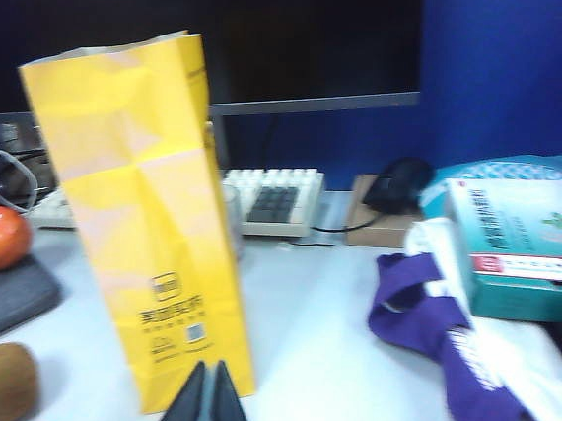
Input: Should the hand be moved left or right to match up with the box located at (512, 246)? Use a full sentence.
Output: From the hand's current position, the box located at (512, 246) is to the right.
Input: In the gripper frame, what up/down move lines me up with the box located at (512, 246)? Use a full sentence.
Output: The up/down move of the end effector in its own frame that lines it up with the box located at (512, 246) is 133 millimeters down.
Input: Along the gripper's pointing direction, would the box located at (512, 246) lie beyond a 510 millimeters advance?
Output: No.
